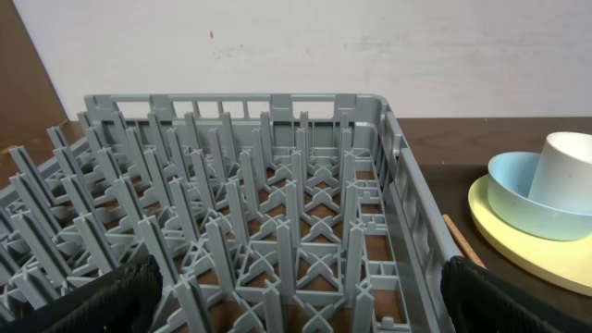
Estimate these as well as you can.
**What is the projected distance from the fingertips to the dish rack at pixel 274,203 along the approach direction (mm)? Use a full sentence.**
The fingertips would draw even with the dish rack at pixel 274,203 after a forward move of 244 mm.

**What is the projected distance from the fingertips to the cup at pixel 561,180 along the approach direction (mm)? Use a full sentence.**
The fingertips would draw even with the cup at pixel 561,180 after a forward move of 190 mm.

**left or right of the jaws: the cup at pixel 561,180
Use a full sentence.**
From the hand's current position, the cup at pixel 561,180 is to the right.

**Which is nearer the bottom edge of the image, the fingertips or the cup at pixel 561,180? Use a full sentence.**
The fingertips are closer to the bottom edge than the cup at pixel 561,180.

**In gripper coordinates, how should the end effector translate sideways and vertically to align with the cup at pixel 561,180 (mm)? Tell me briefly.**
It's 263 mm to the right and 70 mm down.

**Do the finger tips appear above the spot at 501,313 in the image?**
Yes.

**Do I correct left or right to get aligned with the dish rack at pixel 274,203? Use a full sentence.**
In the photo, the dish rack at pixel 274,203 is found to the left of the gripper.

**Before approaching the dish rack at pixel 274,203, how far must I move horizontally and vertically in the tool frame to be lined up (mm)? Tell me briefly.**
Move 30 mm to the left and 132 mm down.

